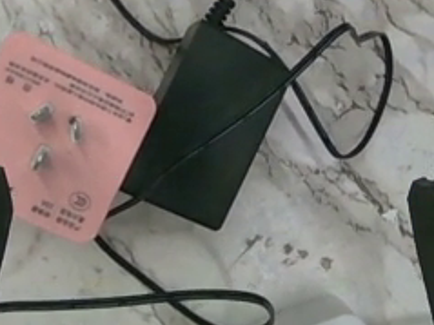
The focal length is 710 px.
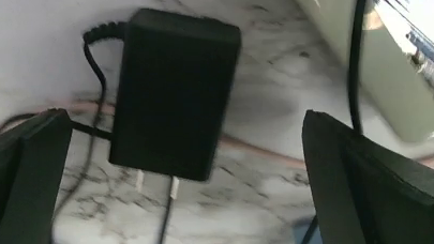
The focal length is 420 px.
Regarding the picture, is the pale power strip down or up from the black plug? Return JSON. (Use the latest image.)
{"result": "up"}
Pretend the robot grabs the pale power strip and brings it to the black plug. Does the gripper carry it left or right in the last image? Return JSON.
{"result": "left"}
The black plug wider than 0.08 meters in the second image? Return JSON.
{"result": false}
